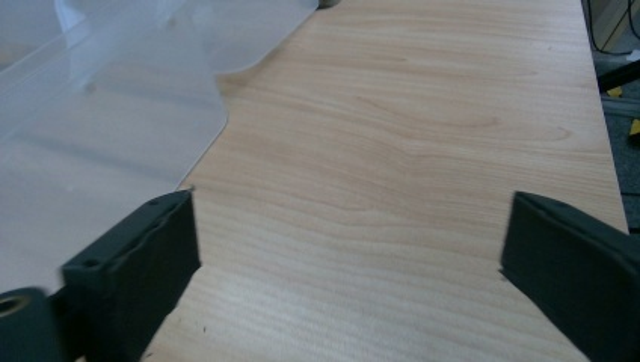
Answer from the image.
Determine whether the point at (174, 70) is positioned at a distance of less than 9 cm from the camera.
A: Yes
B: No
B
Is the point at (577, 128) nearer than 9 cm to the camera or not?
A: Yes
B: No
B
Please tell me the depth of the point at (338, 276) as seen from the camera.
A: 77.3 cm
B: 27.6 cm
C: 46.2 cm
D: 16.5 cm
D
Which is the more faraway one, the point at (183, 145) or the point at (270, 55)?
A: the point at (183, 145)
B: the point at (270, 55)
B
I want the depth gap: how far behind the point at (260, 255) is the point at (237, 103)?
A: 8.6 cm
B: 4.7 cm
A
What's the length of the vector from the point at (577, 128) to the point at (338, 276)?
A: 9.1 cm
B: 18.0 cm
B
